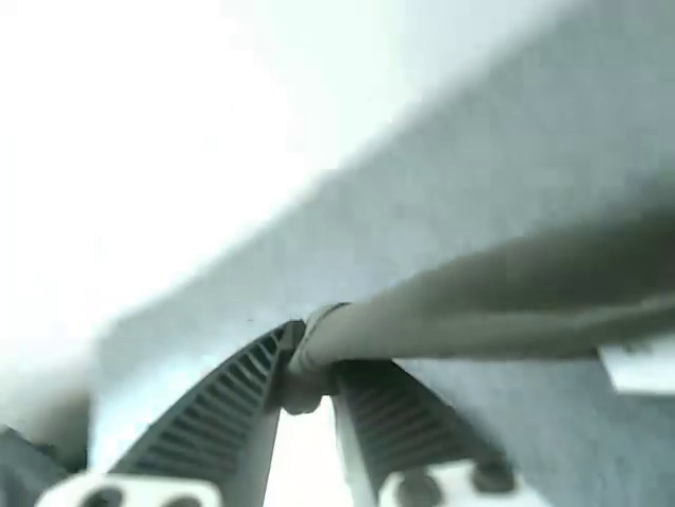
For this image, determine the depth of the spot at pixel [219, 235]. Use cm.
55.1 cm.
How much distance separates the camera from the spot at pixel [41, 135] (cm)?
40.1 cm.
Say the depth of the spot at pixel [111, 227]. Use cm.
49.8 cm.
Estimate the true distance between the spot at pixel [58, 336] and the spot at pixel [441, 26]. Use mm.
581 mm.
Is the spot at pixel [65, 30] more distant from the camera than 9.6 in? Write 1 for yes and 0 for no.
1
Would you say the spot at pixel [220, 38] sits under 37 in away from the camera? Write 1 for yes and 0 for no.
1
